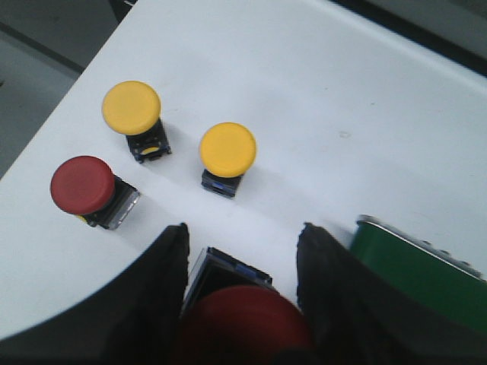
### is the yellow button at pixel <131, 108> thinner than 2cm across
A: Yes B: No
B: No

### Let me know whether the red button at pixel <84, 182> exceeds 2cm in width.
A: Yes B: No
A: Yes

### Compute the depth of the yellow button at pixel <131, 108> in camera coordinates.
A: 24.7cm B: 56.3cm C: 16.4cm D: 37.3cm
A: 24.7cm

